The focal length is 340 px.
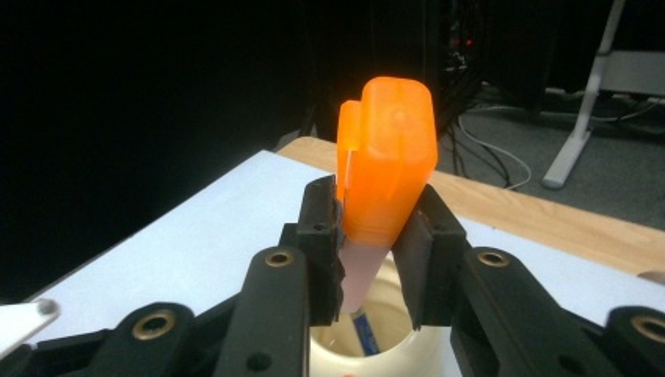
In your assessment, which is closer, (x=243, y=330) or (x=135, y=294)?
(x=243, y=330)

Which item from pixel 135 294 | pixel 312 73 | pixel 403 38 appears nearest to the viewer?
pixel 135 294

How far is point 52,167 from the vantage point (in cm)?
77.6

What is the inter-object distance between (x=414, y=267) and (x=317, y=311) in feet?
0.085

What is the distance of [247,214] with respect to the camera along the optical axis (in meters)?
0.470

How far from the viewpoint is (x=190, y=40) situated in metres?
0.972

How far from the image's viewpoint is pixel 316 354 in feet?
0.648

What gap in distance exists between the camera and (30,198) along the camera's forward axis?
0.752 m

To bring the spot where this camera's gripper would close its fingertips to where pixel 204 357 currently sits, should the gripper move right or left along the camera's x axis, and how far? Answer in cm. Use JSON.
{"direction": "left", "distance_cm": 3.1}

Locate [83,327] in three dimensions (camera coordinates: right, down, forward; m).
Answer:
(-0.265, 0.149, 0.361)

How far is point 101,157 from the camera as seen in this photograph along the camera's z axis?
2.789ft

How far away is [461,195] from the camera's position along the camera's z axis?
0.459 metres

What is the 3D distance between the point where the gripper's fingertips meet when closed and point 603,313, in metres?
0.297

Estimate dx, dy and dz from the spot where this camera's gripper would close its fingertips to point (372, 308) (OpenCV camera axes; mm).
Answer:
(23, 90, 160)

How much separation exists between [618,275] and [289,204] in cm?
36.4

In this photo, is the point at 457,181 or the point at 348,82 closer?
the point at 457,181

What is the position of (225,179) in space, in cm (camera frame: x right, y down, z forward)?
(-17.2, -1.3, 55.0)

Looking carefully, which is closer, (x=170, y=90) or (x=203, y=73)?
(x=170, y=90)

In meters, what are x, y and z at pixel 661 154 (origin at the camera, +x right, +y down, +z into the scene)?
(1.312, -0.133, 1.352)

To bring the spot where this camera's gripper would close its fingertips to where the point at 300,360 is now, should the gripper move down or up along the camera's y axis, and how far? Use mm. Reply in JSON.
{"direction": "down", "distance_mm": 17}

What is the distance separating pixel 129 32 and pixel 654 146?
1923mm

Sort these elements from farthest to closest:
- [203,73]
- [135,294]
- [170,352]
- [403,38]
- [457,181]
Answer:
[403,38] > [203,73] > [457,181] > [135,294] > [170,352]

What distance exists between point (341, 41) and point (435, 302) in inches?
60.64

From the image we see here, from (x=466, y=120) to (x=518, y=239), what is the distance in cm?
159.6

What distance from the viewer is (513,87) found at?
1.663 m

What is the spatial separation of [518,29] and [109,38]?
5.175 ft

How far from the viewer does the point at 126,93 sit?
86.5 cm
